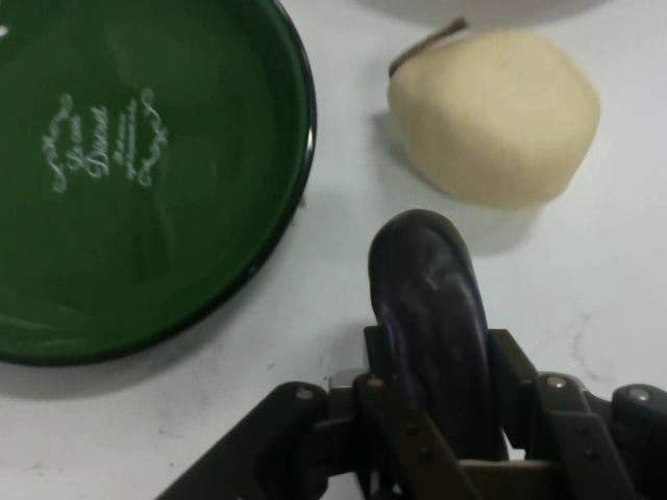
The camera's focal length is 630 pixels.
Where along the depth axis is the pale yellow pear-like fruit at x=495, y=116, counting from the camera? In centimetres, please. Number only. 24.8
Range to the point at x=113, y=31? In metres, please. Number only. 0.326
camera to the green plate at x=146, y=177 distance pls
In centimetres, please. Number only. 30.6
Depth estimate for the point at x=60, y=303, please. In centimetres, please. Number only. 28.8
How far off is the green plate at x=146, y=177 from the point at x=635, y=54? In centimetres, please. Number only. 24.7
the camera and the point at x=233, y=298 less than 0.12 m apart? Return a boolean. false
